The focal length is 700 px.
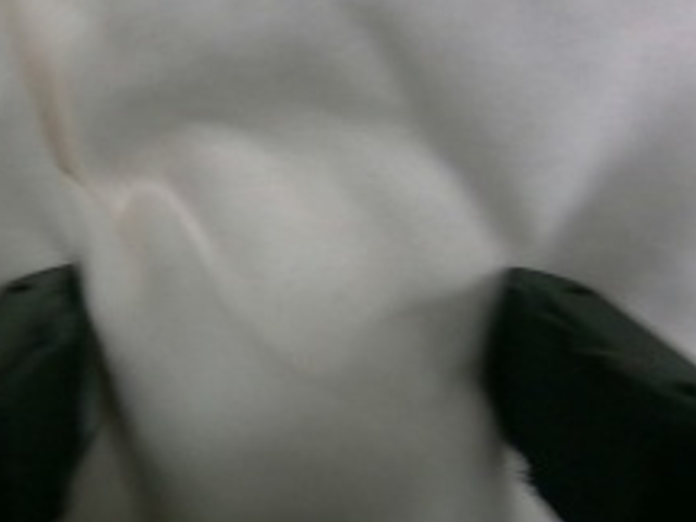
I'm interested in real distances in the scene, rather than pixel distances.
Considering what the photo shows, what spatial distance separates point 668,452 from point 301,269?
0.046 metres

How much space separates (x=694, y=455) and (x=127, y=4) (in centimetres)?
8.4

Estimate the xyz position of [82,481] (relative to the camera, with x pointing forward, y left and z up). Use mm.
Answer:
(96, 39, -32)

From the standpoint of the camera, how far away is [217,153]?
0.311 ft

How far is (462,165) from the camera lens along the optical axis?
0.099 m

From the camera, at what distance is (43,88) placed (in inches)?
3.57

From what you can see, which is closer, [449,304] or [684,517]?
[684,517]

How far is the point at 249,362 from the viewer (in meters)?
0.093

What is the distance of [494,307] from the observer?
0.102 meters

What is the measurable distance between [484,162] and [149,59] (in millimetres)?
47

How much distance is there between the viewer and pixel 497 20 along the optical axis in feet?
0.319

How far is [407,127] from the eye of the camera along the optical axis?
0.098m

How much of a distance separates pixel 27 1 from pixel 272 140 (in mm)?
38

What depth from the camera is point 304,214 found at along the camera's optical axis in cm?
9.5

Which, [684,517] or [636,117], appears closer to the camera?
[684,517]

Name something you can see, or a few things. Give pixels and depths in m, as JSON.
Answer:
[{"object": "cloth", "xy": [269, 104], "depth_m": 0.095}]

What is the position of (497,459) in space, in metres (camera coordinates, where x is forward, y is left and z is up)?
(0.104, -0.021, -0.029)
